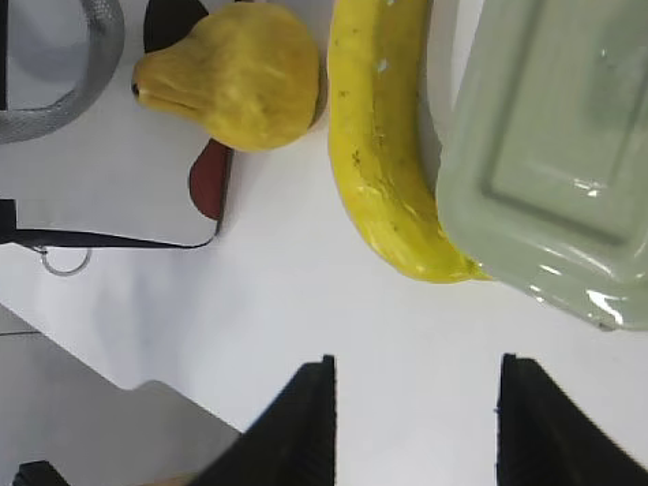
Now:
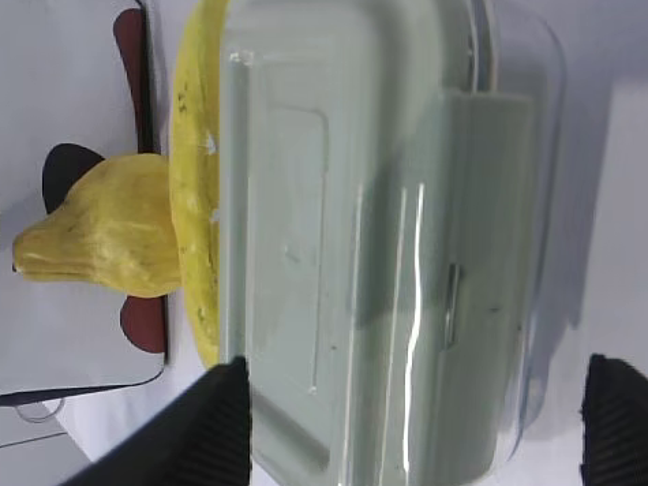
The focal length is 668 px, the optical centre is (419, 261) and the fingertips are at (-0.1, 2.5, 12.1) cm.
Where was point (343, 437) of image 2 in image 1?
out of view
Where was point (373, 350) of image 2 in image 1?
out of view
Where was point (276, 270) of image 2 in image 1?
[577, 79]
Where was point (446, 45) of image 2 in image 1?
out of view
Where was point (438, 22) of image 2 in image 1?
out of view
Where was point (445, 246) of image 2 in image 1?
out of view
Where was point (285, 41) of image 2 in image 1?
out of view
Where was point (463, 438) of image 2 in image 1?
out of view
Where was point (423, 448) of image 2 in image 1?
out of view
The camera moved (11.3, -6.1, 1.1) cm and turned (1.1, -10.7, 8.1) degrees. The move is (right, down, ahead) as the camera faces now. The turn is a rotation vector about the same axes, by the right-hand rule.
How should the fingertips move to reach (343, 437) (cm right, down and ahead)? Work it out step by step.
In image 1: out of view, so can't triangulate
Depth by eye: about 15.6 cm
Right of the camera = (x - centre x) * depth / focal length = (343 - 419) * 15.6 / 668 = -1.8 cm
Down from the camera = (y - centre y) * depth / focal length = (437 - 261) * 15.6 / 668 = 4.1 cm
Offset = (right, down, depth) - fingertips = (-1.8, 4.1, 15.6) - (-0.1, 2.5, 12.1) = (-1.7, 1.6, 3.5) cm
Would the fingertips close on that exact spot? no
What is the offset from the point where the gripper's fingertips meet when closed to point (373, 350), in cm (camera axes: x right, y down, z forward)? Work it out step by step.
In image 1: out of view, so can't triangulate
Depth by eye: about 14.7 cm
Right of the camera = (x - centre x) * depth / focal length = (373 - 419) * 14.7 / 668 = -1.0 cm
Down from the camera = (y - centre y) * depth / focal length = (350 - 261) * 14.7 / 668 = 2.0 cm
Offset = (right, down, depth) - fingertips = (-1.0, 2.0, 14.7) - (-0.1, 2.5, 12.1) = (-0.9, -0.5, 2.6) cm
Would the fingertips close on that exact spot? no
